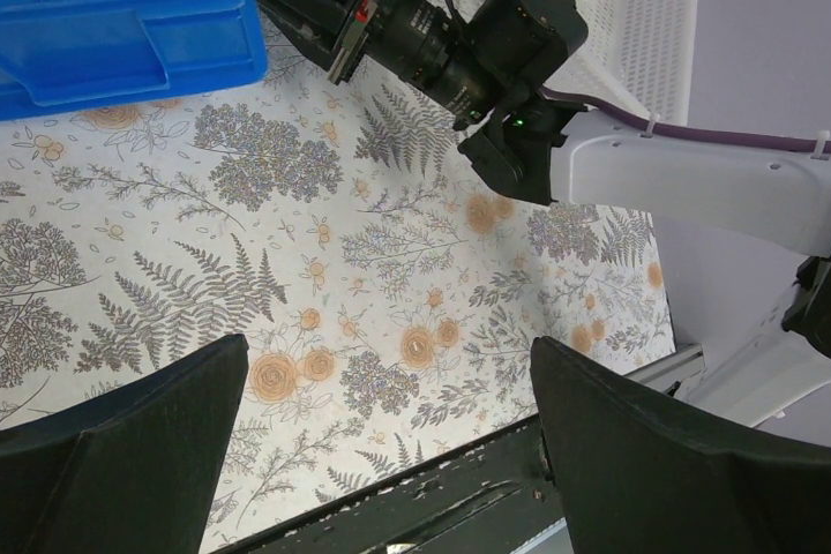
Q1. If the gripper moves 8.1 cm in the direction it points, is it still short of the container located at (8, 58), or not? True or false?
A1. true

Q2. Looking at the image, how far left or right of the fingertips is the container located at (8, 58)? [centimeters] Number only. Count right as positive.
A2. -21.6

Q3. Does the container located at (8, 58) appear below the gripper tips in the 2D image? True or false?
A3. false

